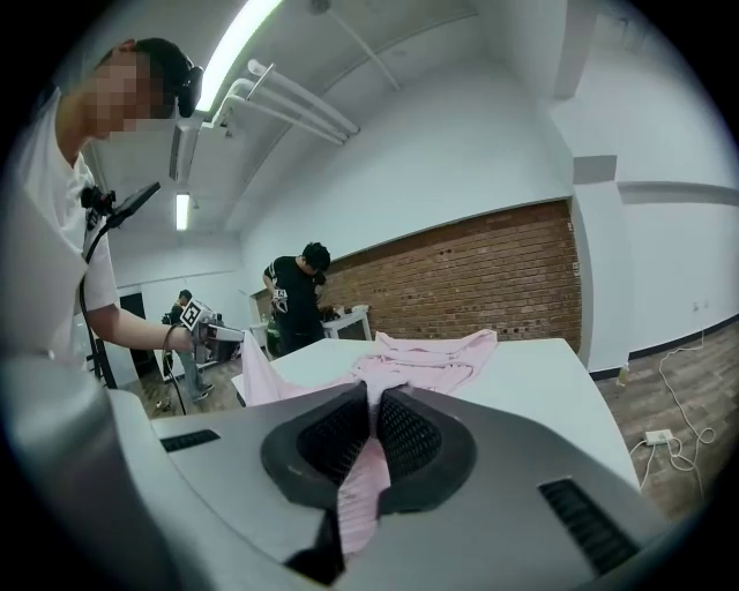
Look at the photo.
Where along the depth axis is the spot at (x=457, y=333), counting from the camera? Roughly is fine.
Roughly 1.5 m.
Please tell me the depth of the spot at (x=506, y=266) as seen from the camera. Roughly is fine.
The spot at (x=506, y=266) sits about 1.2 m away.
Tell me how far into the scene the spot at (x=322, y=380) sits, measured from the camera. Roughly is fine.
0.6 m.
